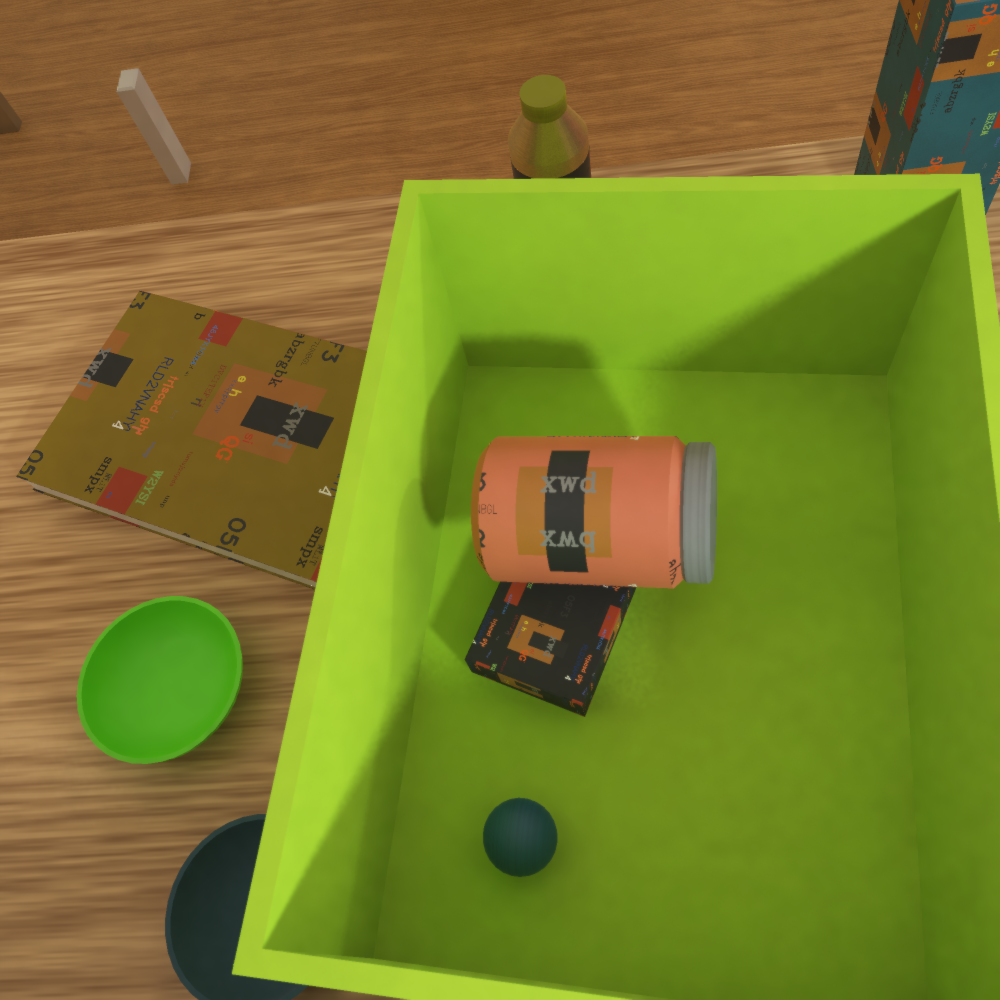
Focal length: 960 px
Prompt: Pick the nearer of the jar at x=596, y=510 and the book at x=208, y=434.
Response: jar

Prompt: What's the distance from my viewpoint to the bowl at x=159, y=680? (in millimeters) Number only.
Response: 599

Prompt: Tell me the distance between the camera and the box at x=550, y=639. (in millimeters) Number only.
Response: 550

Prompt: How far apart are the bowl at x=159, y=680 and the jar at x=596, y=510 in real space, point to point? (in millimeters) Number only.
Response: 306

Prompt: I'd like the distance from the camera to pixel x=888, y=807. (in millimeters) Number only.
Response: 511

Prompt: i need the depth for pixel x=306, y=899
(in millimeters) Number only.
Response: 408

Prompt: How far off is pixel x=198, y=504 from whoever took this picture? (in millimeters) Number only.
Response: 633

